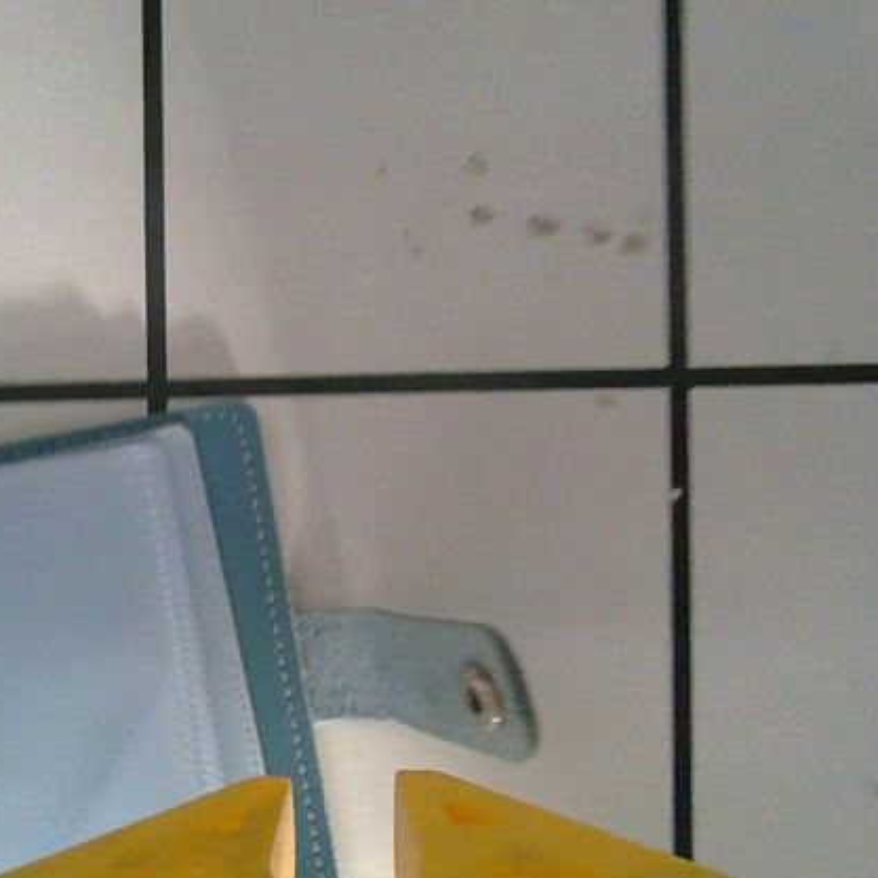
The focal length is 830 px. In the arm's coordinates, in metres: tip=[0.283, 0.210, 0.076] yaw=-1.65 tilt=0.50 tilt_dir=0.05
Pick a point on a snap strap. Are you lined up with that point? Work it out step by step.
Snap strap: at (417, 672)
Where the gripper would land: (362, 708)
Offset right in the picture ≈ 0.011 m
Offset up in the picture ≈ 0.006 m
Picture right, in the arm's axes = (cos(yaw), sin(yaw)) = (cos(-1.65), sin(-1.65)) = (-0.079, -0.997)
Picture up, in the arm's axes = (-sin(yaw), cos(yaw)) = (0.997, -0.079)
Move = offset right * picture right + offset up * picture up = 0.011 * (-0.079, -0.997) + 0.006 * (0.997, -0.079) = (0.005, -0.011) m
Target = tip + move = (0.283, 0.210) + (0.005, -0.011) = (0.288, 0.199) m
Length of the move = sqrt(0.005^2 + (-0.011)^2) = 0.012 m
Lined up (within 0.02 m)? 0.012 < 0.02, so yes
